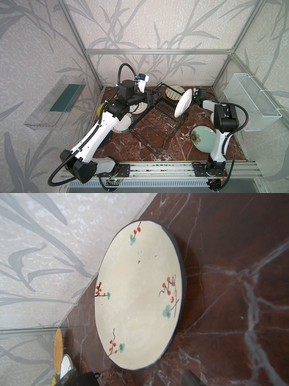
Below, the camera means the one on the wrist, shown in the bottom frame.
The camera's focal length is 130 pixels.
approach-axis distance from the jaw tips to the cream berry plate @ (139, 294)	10.8 cm
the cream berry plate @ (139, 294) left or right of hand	Right
